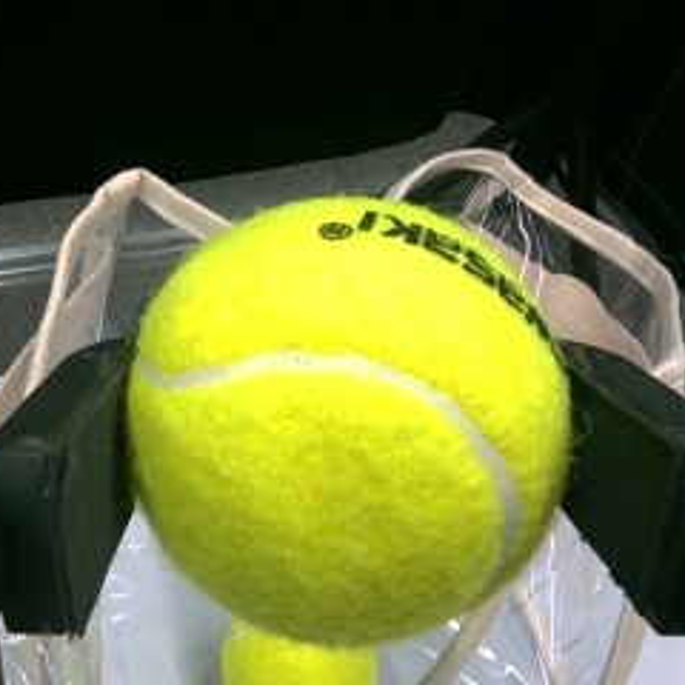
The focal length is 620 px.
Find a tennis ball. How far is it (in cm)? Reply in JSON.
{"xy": [349, 401], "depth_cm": 7.0}
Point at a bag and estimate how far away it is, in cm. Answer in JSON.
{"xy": [555, 632], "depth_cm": 31.8}
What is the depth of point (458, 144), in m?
1.480
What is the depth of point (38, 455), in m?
0.065
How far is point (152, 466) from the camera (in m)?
0.083
